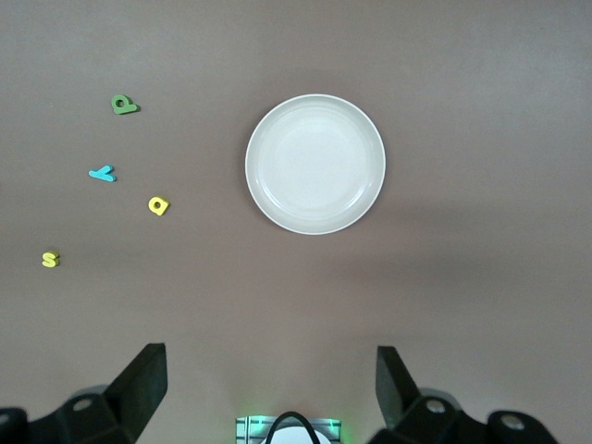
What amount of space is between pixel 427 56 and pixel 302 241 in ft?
1.04

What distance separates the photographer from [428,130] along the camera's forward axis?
1.691 ft

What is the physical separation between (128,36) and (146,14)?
3.8 centimetres

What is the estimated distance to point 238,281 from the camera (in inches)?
22.79

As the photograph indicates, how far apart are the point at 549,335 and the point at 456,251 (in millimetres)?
242

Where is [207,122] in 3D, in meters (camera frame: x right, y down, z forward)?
(-0.129, -0.143, 0.508)

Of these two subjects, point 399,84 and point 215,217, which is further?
point 215,217

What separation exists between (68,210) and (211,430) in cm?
46.6

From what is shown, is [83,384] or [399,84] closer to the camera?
[399,84]

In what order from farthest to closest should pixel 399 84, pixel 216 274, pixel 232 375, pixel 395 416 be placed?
1. pixel 232 375
2. pixel 216 274
3. pixel 399 84
4. pixel 395 416

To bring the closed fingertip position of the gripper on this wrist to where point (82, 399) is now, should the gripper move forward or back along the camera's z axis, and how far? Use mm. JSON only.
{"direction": "back", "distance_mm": 55}

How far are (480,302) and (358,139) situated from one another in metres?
0.34

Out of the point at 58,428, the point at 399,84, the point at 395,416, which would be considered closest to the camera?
the point at 58,428

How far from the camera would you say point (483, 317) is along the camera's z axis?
0.60m

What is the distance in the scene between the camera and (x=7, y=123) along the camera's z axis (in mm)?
503

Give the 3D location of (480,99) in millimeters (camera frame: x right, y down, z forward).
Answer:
(259, -176, 504)

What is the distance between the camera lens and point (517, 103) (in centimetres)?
50.6

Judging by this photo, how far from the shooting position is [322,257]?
22.38 inches

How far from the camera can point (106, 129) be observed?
508 mm

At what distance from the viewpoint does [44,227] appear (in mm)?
548

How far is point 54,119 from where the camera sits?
0.50m

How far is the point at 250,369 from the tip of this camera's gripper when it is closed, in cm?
50.9

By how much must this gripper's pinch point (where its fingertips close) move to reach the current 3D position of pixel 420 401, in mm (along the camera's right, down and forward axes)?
(48, -6, -56)

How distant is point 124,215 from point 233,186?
17.5 cm

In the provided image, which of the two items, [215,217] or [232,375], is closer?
[215,217]

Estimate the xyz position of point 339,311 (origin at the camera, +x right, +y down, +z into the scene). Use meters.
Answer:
(0.068, 0.146, 0.596)

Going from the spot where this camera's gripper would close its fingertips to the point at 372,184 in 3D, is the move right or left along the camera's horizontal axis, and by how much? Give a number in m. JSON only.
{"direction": "right", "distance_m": 0.118}
